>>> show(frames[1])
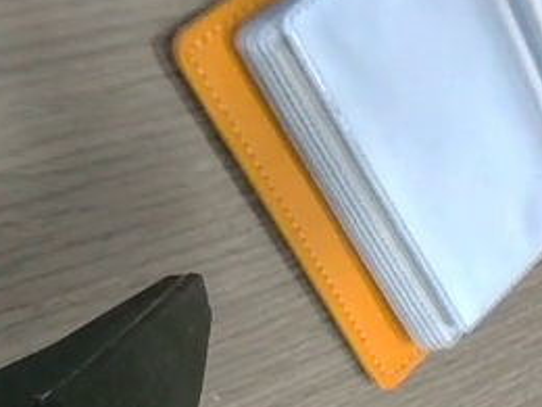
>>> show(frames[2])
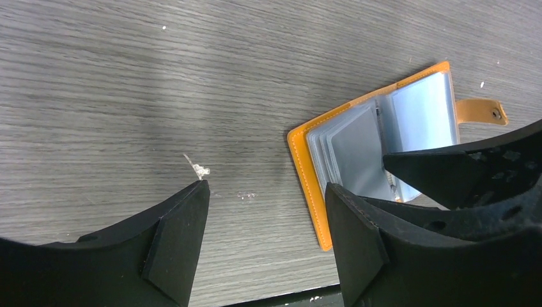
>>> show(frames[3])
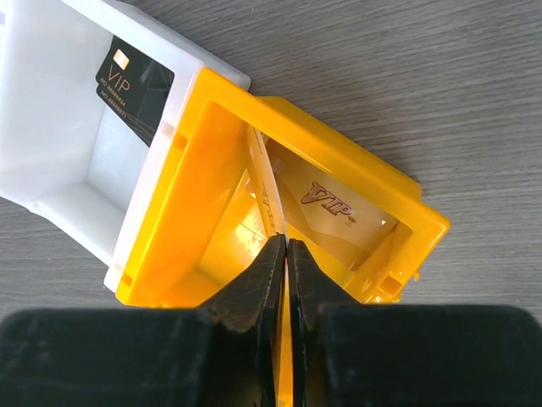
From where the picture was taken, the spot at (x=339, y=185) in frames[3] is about 21.0cm away.
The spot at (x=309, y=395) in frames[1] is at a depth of 22.3cm.
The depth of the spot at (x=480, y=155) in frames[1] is 22.1cm.
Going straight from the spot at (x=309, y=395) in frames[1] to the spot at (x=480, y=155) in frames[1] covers 7.3cm.
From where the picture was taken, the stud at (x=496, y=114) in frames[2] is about 21.9cm away.
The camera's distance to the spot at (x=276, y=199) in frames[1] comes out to 20.7cm.
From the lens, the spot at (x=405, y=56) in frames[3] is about 19.3cm away.
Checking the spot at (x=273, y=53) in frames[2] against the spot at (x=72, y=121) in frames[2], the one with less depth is the spot at (x=72, y=121) in frames[2].
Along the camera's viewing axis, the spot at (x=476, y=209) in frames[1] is 22.3cm out.
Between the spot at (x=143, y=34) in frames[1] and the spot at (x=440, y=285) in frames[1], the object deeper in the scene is the spot at (x=440, y=285) in frames[1].
